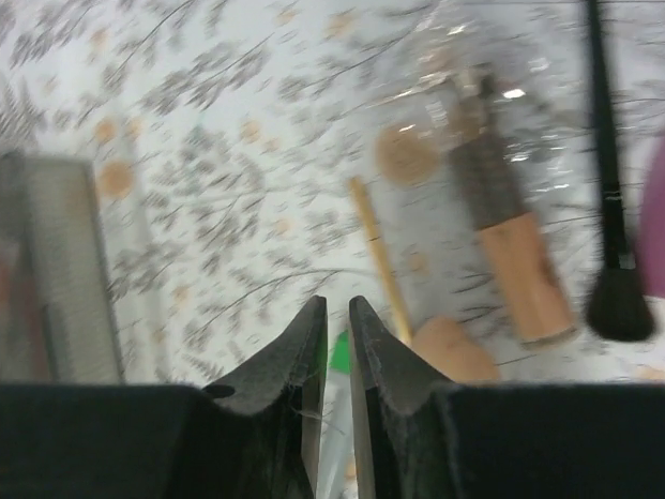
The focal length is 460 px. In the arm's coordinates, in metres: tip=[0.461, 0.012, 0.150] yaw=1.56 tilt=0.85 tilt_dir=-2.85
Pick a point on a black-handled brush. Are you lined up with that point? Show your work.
Black-handled brush: at (620, 317)
Spot straight below the gripper: (413, 259)
Gap right in the picture ~ 0.114 m
Gap up in the picture ~ -0.028 m
Picture right, in the arm's axes = (cos(yaw), sin(yaw)) = (cos(1.56), sin(1.56)) = (0.011, 1.000)
Picture up, in the arm's axes = (-sin(yaw), cos(yaw)) = (-1.000, 0.011)
Move = gap right * picture right + gap up * picture up = 0.114 * (0.011, 1.000) + (-0.028) * (-1.000, 0.011) = (0.029, 0.114) m
Goal = tip + move = (0.461, 0.012) + (0.029, 0.114) = (0.490, 0.126) m
Length of the move = sqrt(0.029**2 + 0.114**2) = 0.118 m
Lined up (within 0.02 m)? 0.118 >= 0.02, so no
